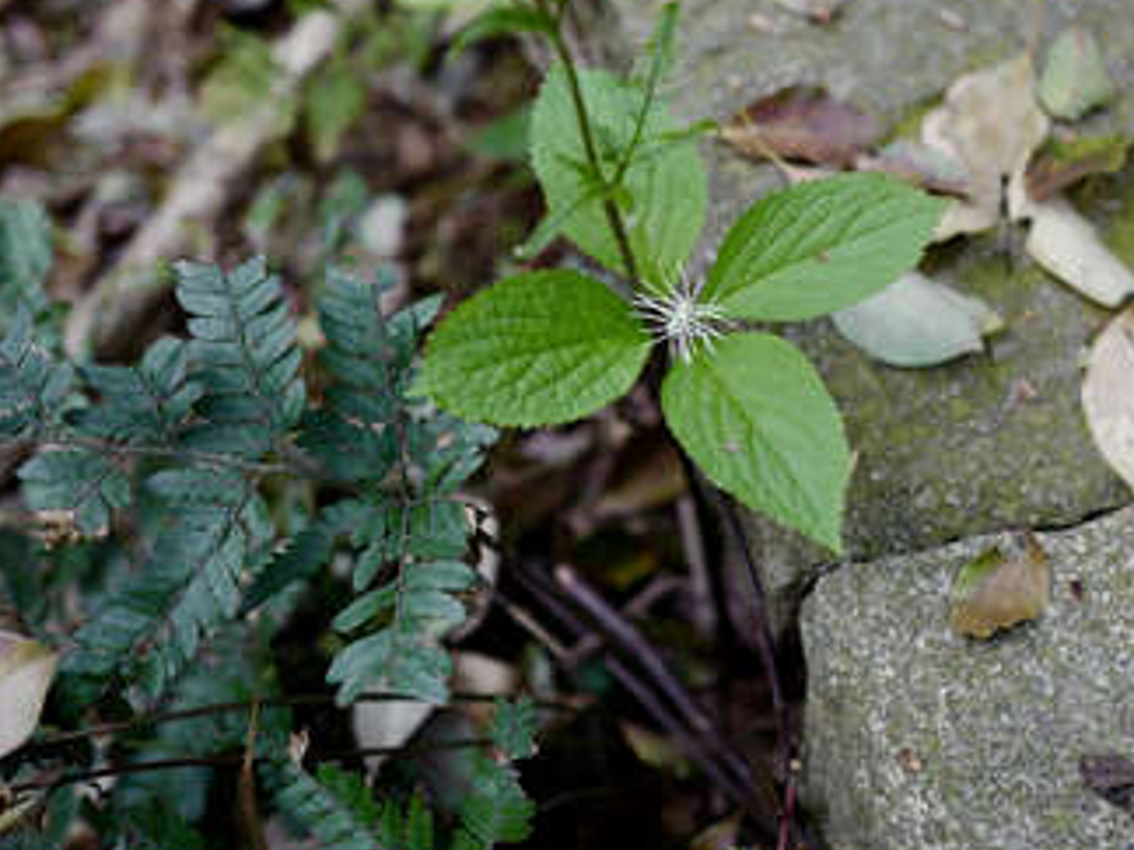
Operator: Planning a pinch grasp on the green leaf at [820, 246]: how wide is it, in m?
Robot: Somewhere near 0.037 m.
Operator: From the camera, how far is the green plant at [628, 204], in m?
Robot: The green plant at [628, 204] sits about 0.475 m away.
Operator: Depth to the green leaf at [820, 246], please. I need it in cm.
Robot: It's 49.4 cm away.
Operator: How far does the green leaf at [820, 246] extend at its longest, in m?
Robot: Best guess, 0.073 m.
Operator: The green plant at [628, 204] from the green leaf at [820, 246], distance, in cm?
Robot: Just about 5.8 cm.
